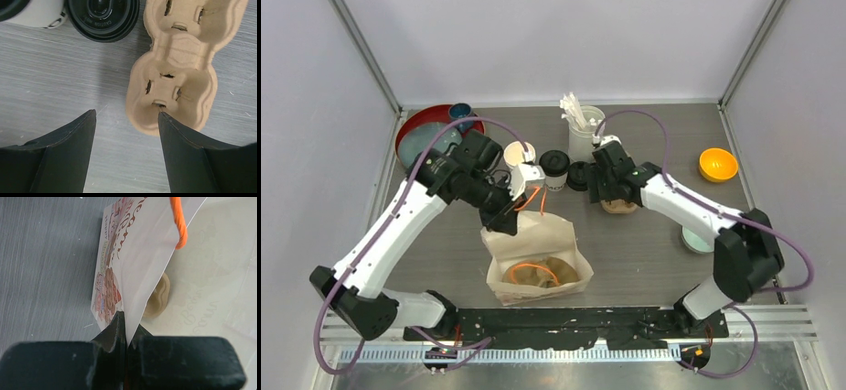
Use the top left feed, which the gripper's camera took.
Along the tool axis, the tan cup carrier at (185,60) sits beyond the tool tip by 6.4 cm.
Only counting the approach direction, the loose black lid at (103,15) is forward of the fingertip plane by 10.4 cm.
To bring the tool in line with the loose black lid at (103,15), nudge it left.
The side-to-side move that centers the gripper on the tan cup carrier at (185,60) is 6.6 cm right.
